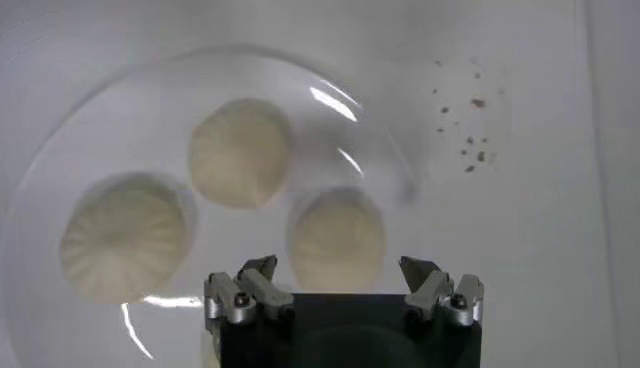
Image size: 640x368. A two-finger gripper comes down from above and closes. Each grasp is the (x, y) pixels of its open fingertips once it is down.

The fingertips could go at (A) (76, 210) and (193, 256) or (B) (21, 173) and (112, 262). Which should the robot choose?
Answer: A

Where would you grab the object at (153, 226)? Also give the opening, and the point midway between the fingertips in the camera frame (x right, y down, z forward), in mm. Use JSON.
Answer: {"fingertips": [[114, 186], [151, 301]], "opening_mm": 90, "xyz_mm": [-142, 44, 242]}

